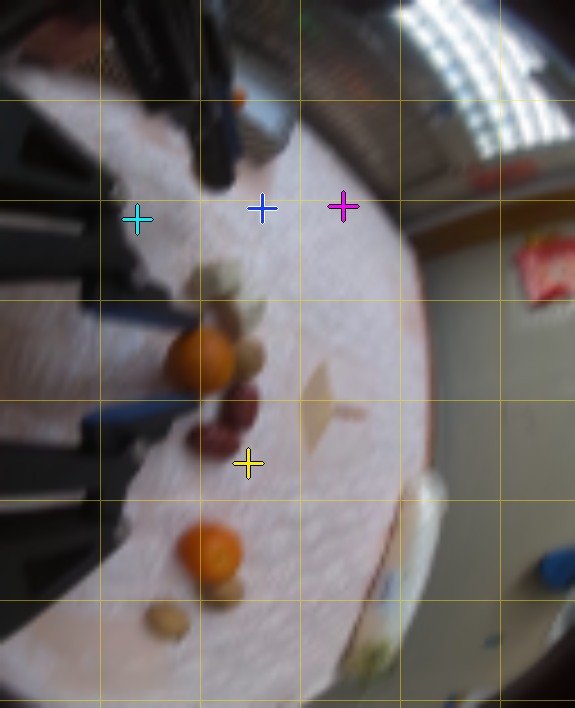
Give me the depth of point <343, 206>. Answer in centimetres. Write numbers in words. thirty-two centimetres
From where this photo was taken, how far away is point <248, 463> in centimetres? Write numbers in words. sixteen centimetres
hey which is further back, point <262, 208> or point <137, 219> point <262, 208>
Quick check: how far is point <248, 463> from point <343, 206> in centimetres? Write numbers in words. thirty-four centimetres
